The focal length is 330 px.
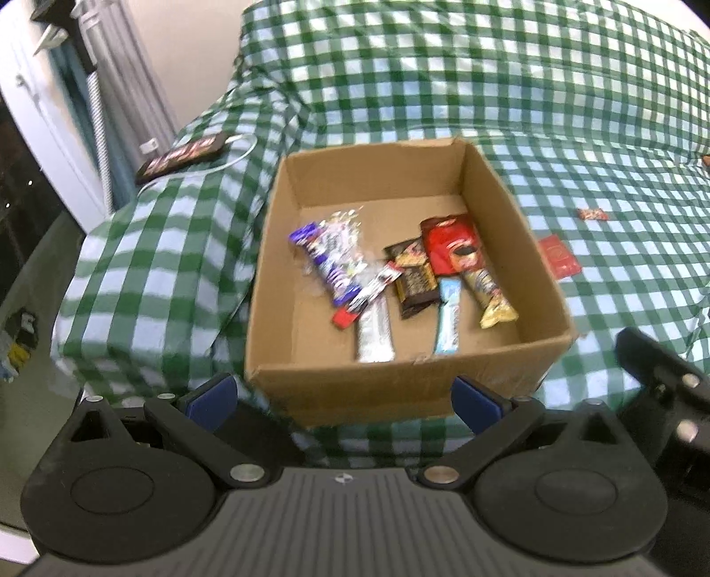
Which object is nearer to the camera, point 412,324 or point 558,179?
point 412,324

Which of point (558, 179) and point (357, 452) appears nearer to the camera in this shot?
point (357, 452)

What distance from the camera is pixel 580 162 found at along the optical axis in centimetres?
55.4

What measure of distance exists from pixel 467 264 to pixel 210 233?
0.310 m

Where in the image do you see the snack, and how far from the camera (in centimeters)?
(593, 214), 45.7 centimeters

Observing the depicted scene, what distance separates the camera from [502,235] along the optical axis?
36.6 cm

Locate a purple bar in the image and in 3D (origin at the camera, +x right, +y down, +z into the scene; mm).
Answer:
(326, 266), at (-22, -35, 387)

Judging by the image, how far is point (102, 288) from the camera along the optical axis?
0.928 feet

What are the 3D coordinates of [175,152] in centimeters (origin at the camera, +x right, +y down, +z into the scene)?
(-27.7, -23.5, 44.7)

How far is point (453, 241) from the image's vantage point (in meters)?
0.411

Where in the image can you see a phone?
(180, 158)

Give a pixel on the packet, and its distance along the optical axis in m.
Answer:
(558, 256), 0.419 m

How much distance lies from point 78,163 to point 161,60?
0.415 m

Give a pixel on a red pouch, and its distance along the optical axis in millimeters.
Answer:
[453, 243], 409 millimeters

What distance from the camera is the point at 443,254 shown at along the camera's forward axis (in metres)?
0.404

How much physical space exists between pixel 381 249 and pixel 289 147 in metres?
0.334

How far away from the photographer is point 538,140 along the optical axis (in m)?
0.594

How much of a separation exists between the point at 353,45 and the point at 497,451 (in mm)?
749

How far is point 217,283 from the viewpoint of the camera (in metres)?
0.354

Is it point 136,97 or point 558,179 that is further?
point 136,97

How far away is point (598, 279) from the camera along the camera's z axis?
1.270 feet

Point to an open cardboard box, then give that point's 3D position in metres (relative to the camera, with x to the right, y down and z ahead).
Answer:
(391, 391), at (0.038, 0.080, 0.271)

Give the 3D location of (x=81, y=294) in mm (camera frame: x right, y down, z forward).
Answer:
(-293, -3, 280)
